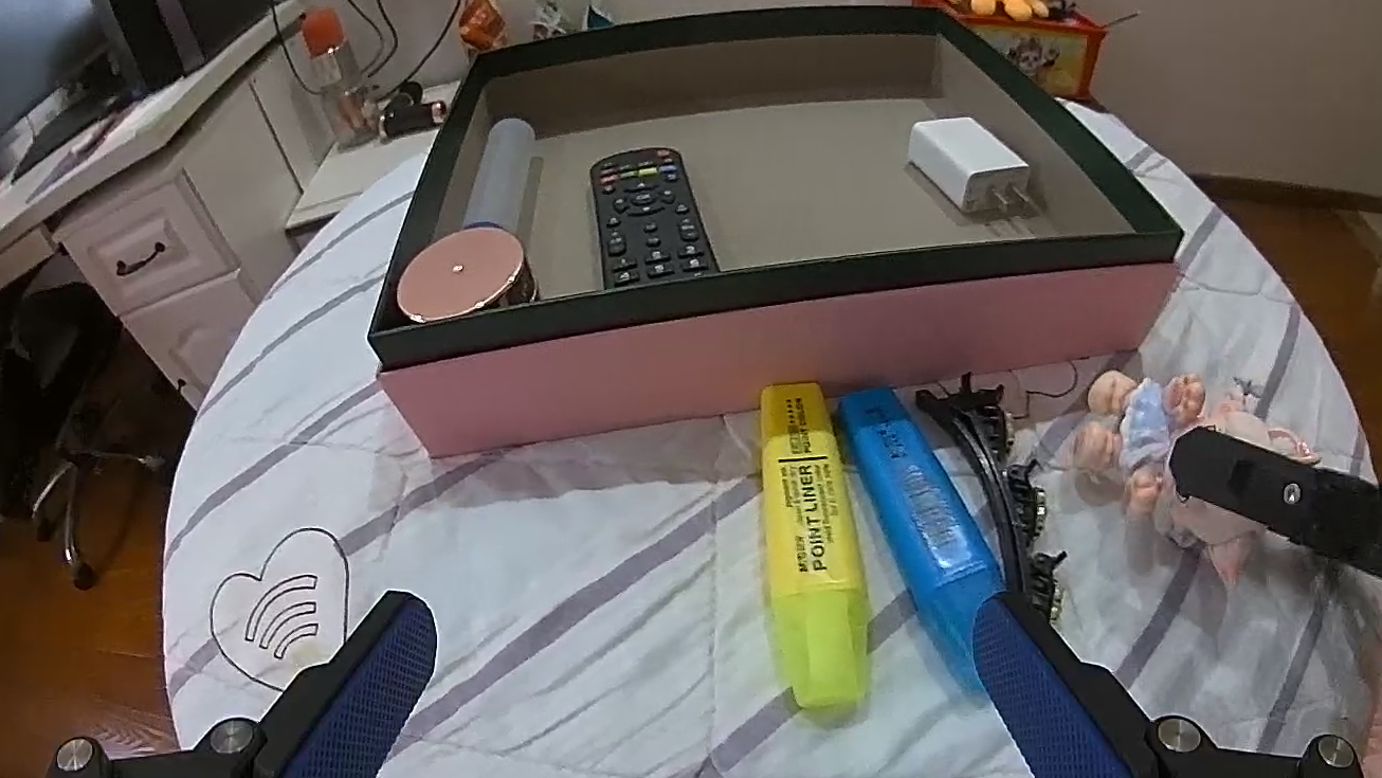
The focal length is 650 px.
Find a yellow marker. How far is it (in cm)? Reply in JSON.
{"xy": [814, 547], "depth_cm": 17.3}
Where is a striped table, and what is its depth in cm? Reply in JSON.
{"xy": [545, 728], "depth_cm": 15.6}
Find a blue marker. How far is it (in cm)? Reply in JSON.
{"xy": [911, 507], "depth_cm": 17.9}
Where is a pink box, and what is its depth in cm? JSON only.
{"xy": [777, 358], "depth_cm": 20.1}
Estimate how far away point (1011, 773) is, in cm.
13.7
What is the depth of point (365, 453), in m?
0.217
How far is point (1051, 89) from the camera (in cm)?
96.4
